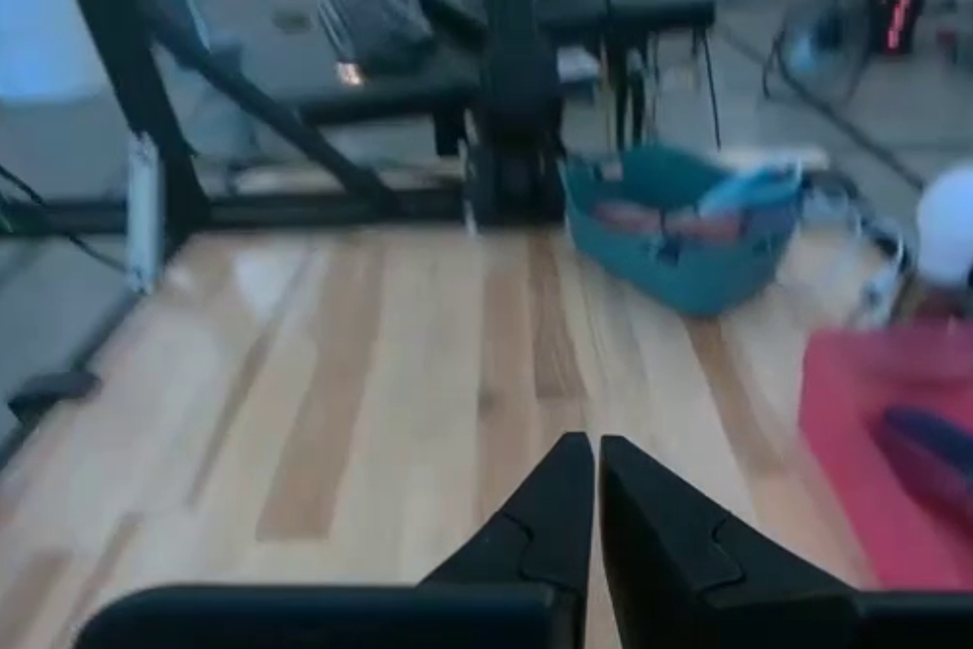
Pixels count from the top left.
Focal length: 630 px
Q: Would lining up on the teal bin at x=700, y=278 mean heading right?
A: yes
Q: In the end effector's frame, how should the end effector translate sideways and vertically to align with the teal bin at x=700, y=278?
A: right by 4.8 inches, down by 2.7 inches
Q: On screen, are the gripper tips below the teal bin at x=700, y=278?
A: yes
